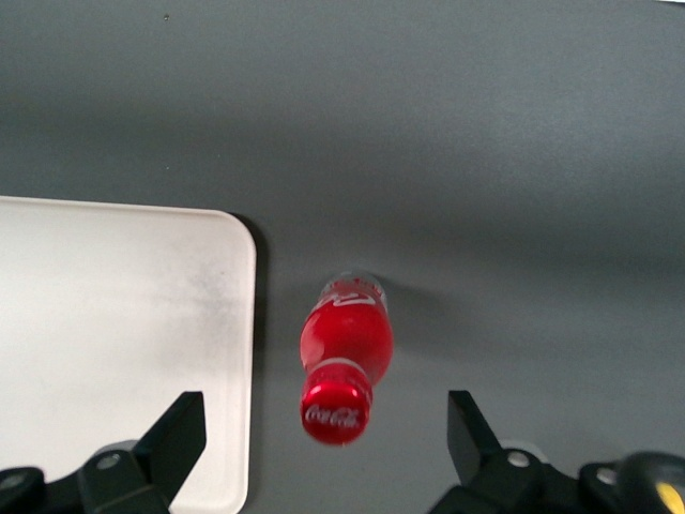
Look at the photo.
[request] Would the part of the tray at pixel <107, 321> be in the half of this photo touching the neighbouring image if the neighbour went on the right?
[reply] no
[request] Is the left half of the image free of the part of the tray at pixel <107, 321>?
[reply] no
